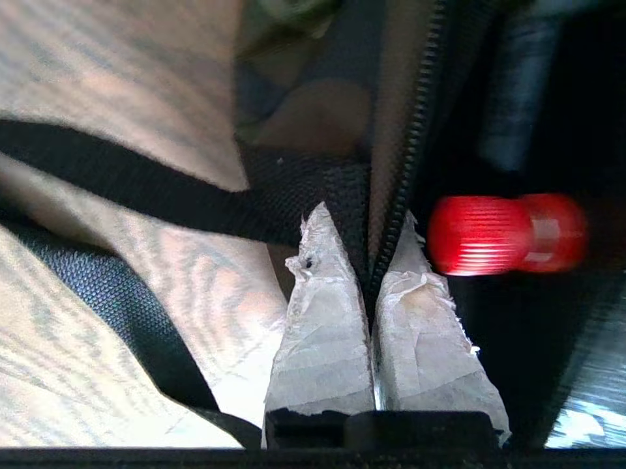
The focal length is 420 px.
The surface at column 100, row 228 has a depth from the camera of 23.9 centimeters.
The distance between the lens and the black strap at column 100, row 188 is 22.4 centimeters.
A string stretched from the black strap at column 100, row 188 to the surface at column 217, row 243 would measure 7.0 centimeters.
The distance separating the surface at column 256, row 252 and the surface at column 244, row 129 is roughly 7.7 centimeters.
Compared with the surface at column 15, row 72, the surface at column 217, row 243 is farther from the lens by 5.9 centimeters.
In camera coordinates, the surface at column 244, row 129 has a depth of 22.9 centimeters.
